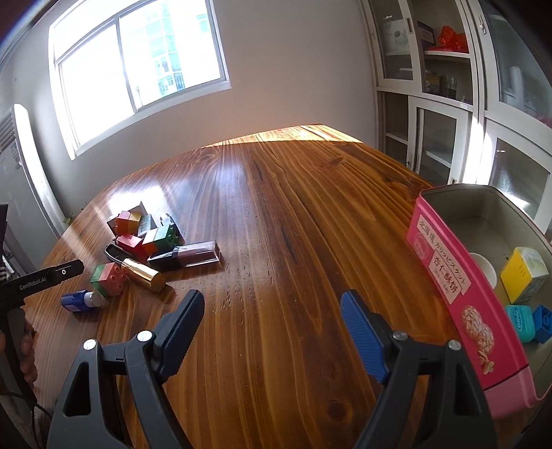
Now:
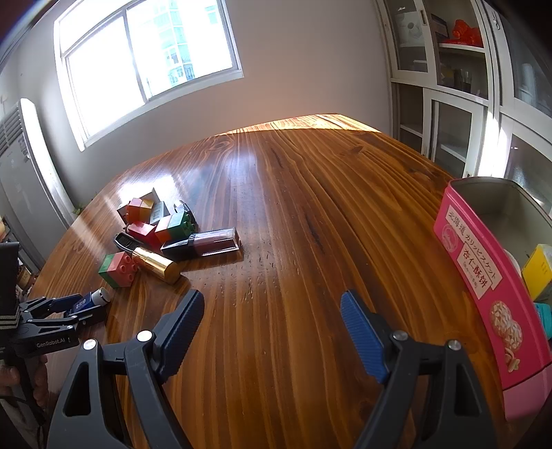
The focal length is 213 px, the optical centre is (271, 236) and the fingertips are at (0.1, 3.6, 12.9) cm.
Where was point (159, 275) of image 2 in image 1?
[146, 285]
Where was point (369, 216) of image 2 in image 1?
[342, 227]
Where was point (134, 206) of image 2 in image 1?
[122, 219]
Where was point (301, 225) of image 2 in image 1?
[277, 237]
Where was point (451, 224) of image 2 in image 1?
[421, 233]
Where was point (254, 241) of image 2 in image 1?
[232, 252]
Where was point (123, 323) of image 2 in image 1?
[114, 329]
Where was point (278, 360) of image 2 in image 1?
[252, 361]
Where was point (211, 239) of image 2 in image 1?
[193, 251]
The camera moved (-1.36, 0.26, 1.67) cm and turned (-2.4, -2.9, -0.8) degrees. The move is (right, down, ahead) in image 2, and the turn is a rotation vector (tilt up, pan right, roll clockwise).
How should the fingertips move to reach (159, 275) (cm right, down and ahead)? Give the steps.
Same point in image 1: (146, 285)
Lens distortion: too large to triangulate
Estimated depth ≈ 20.3 cm
Right of the camera ≈ -12.0 cm
Down from the camera ≈ 4.2 cm
From the fingertips = (right, down, depth) - fingertips = (-12.0, 4.2, 20.3) - (0.1, 3.6, 12.9) = (-12.1, 0.6, 7.4) cm
Is that point where the fingertips would close? no
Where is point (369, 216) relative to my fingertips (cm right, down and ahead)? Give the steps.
Same point in image 1: (342, 227)
Lens distortion: too large to triangulate
Estimated depth ≈ 22.7 cm
Right of the camera ≈ 11.3 cm
Down from the camera ≈ -2.3 cm
From the fingertips = (right, down, depth) - fingertips = (11.3, -2.3, 22.7) - (0.1, 3.6, 12.9) = (11.2, -5.9, 9.8) cm
Is that point where the fingertips would close? no
